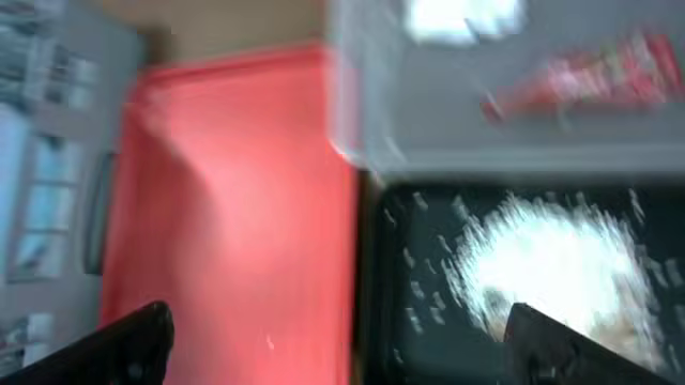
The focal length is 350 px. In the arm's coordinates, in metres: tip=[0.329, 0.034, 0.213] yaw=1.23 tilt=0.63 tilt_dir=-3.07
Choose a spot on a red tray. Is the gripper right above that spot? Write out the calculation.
Red tray: pixel (231, 234)
Going straight down, the gripper lands at: (411, 266)
Offset right in the picture ≈ -0.186 m
Offset up in the picture ≈ 0.027 m
Picture right, in the arm's axes = (cos(yaw), sin(yaw)) = (cos(1.23), sin(1.23)) = (0.334, 0.942)
Picture up, in the arm's axes = (-sin(yaw), cos(yaw)) = (-0.942, 0.334)
Move = offset right · picture right + offset up · picture up = -0.186 · (0.334, 0.942) + 0.027 · (-0.942, 0.334) = (-0.088, -0.166) m
Goal = tip + move = (0.329, 0.034) + (-0.088, -0.166) = (0.241, -0.132) m
Distance to move = √((-0.088)² + (-0.166)²) = 0.188 m
Lined up (within 0.02 m)? 0.188 ≥ 0.02, so no
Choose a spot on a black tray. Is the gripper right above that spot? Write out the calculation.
Black tray: pixel (447, 353)
Going straight down, the gripper lands at: (411, 266)
Offset right in the picture ≈ 0.028 m
Offset up in the picture ≈ -0.071 m
Picture right, in the arm's axes = (cos(yaw), sin(yaw)) = (cos(1.23), sin(1.23)) = (0.334, 0.942)
Picture up, in the arm's axes = (-sin(yaw), cos(yaw)) = (-0.942, 0.334)
Move = offset right · picture right + offset up · picture up = 0.028 · (0.334, 0.942) + (-0.071) · (-0.942, 0.334) = (0.076, 0.003) m
Goal = tip + move = (0.329, 0.034) + (0.076, 0.003) = (0.405, 0.037) m
Distance to move = √(0.076² + 0.003²) = 0.076 m
Lined up (within 0.02 m)? 0.076 ≥ 0.02, so no
